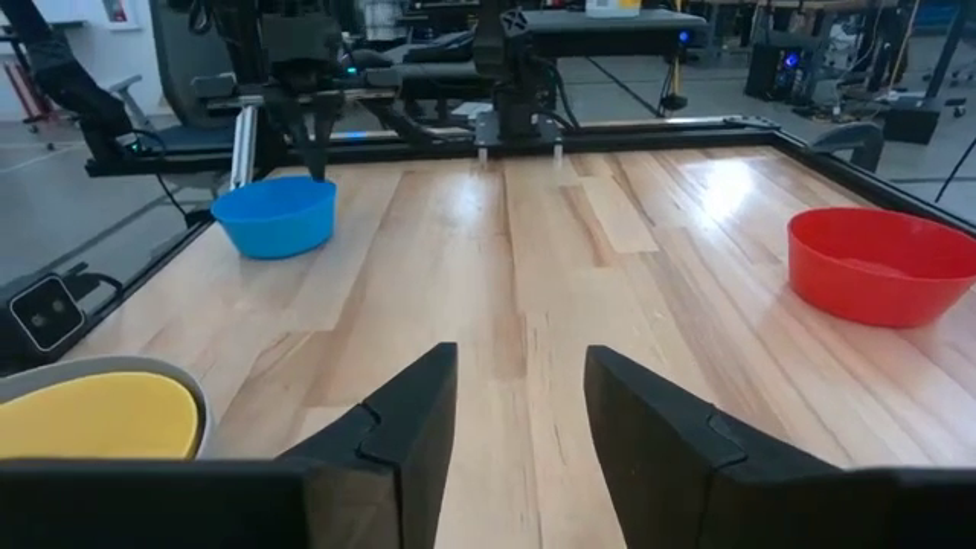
Q: Which half of the photo, left or right, would you crop off to keep the light blue bowl located at (266, 226)?
A: Right.
Q: Bucketing x into two bins where bin 0 is the left half, which does the light blue bowl located at (266, 226) fall in, column 0 or column 1?
A: Column 0.
